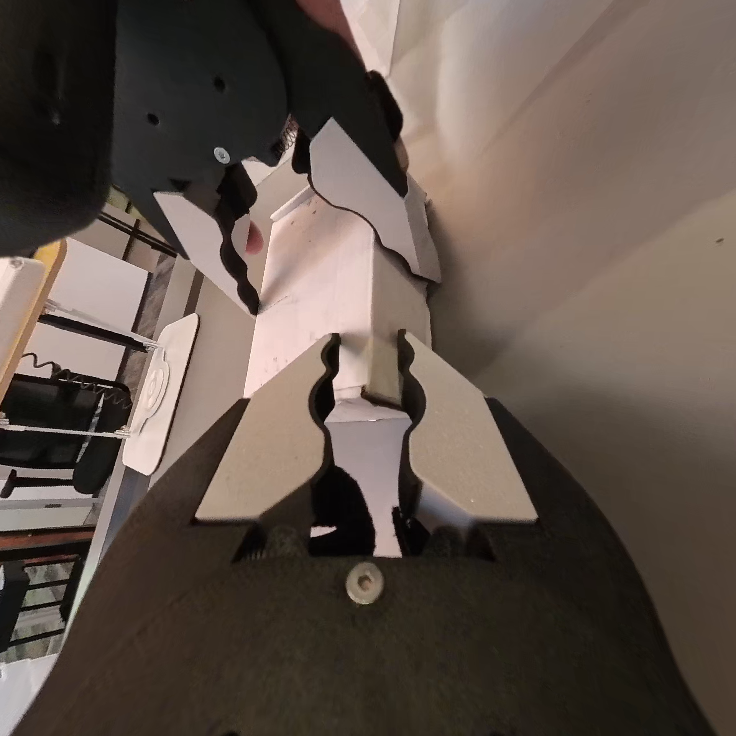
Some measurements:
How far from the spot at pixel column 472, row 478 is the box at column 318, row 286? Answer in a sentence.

I get 13.8 centimetres.

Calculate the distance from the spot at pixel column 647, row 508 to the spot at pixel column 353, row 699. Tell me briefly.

roughly 11.8 centimetres

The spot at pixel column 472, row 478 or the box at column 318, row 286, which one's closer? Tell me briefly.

the spot at pixel column 472, row 478

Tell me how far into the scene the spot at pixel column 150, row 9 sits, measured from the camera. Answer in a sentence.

Its depth is about 8.5 centimetres.

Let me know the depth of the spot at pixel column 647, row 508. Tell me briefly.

Close to 10.5 centimetres.

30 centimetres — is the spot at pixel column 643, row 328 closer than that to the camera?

yes

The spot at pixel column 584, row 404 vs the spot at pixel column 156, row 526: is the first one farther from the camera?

yes

